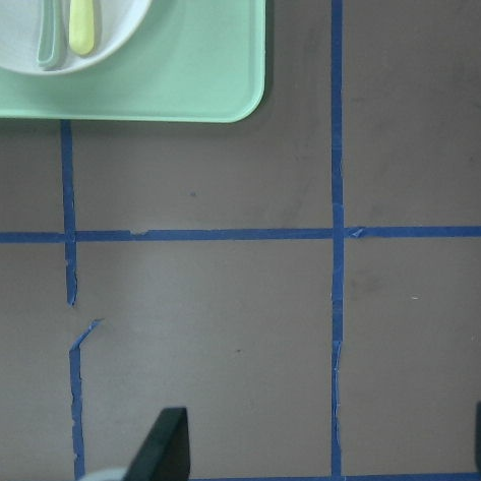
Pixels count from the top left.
Q1. For the fingers to point straight at the plate at (3, 27), how much horizontal and vertical travel is needed? Tell me briefly.
A1. Move 26.7 centimeters to the left and 22.0 centimeters up to align with the plate at (3, 27).

Q2. Measured only along the gripper's pointing direction, how far away from the fingertips is the plate at (3, 27)? Tell me briefly.
A2. About 26.9 centimeters.

